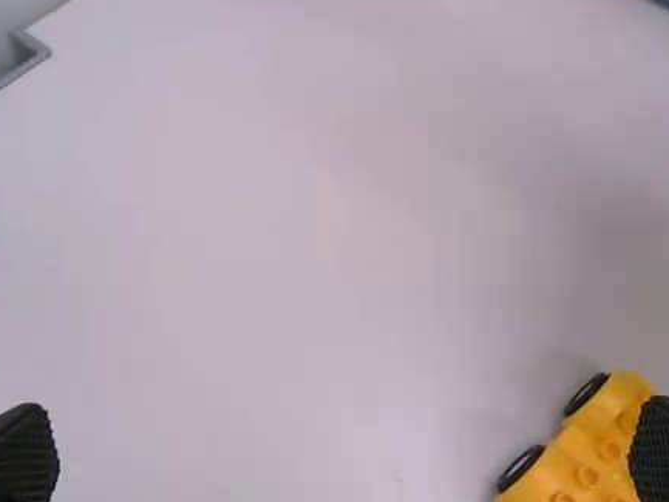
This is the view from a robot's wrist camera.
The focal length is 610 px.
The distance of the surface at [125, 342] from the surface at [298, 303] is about 3 in.
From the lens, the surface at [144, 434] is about 11 in away.
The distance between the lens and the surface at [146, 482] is 10 in.
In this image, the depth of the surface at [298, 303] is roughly 12 in.
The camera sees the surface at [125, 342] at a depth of 11 in.
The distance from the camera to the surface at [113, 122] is 14 in.
